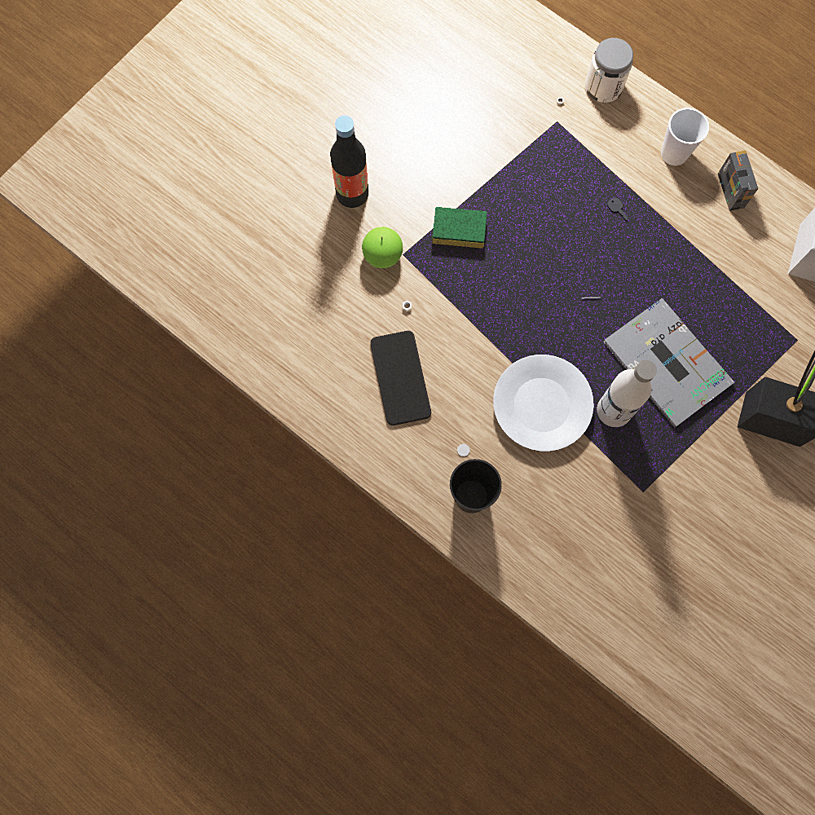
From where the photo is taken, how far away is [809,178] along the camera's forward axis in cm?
244.1

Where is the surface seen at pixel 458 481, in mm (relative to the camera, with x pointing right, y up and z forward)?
(83, -121, 1586)

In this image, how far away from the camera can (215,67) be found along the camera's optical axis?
1831mm

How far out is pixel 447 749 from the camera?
6.841ft

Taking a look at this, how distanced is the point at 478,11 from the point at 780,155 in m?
1.011

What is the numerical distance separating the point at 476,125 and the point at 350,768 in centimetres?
134.7

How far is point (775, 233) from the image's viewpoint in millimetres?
1742

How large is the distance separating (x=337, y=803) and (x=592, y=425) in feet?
3.340

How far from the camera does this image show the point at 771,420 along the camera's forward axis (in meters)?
1.563

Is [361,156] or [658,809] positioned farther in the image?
[658,809]

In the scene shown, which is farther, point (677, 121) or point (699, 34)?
point (699, 34)

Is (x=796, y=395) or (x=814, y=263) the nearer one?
(x=796, y=395)

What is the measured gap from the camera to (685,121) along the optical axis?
1731mm

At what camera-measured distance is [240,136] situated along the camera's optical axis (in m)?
1.793

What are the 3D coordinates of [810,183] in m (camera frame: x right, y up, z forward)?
(1.013, 0.562, 2.438)

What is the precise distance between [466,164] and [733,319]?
552 millimetres

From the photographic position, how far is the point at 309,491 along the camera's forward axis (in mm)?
2232
